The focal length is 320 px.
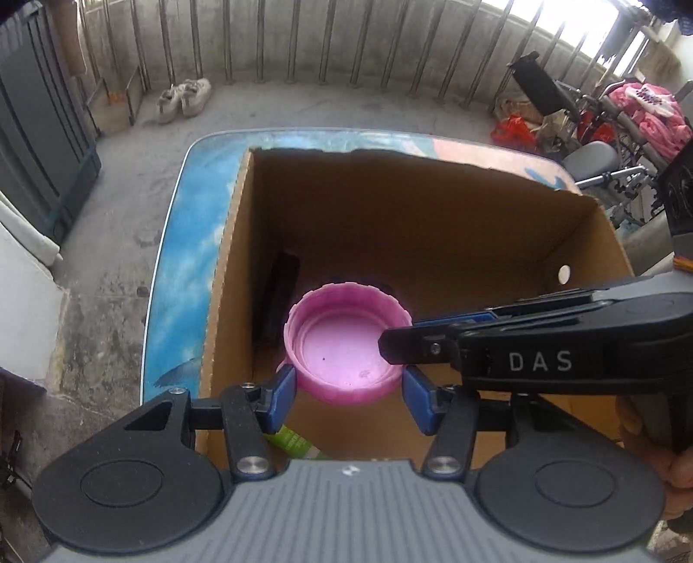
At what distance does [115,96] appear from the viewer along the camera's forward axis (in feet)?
3.238

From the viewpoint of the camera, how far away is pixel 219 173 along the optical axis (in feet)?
1.004

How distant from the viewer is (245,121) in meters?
1.092

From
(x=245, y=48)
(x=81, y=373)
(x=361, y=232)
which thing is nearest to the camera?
(x=361, y=232)

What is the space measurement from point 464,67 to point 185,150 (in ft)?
4.263

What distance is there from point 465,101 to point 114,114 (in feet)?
5.546

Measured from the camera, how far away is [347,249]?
281mm

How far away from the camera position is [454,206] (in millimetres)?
241

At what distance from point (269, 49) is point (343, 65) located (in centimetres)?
35.7

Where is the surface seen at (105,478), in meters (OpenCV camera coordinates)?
(-0.052, 0.039, 0.045)

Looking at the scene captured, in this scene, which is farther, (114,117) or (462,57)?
(462,57)

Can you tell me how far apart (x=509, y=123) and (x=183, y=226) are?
4.372 feet

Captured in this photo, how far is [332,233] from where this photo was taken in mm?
263

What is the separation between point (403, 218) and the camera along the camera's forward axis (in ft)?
0.833

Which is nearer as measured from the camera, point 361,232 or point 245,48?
point 361,232

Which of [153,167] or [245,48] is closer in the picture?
[153,167]

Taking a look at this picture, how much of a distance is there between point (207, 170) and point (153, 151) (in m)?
0.942

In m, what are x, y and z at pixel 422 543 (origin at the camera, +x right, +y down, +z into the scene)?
(0.012, 0.041, 0.041)

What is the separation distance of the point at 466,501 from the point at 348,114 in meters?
1.395

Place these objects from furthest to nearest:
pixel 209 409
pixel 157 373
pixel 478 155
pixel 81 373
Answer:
1. pixel 81 373
2. pixel 478 155
3. pixel 157 373
4. pixel 209 409

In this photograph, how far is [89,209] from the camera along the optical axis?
78.7 cm

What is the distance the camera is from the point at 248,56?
1155mm

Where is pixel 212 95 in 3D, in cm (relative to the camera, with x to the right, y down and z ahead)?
(-62.2, -90.0, 116.9)
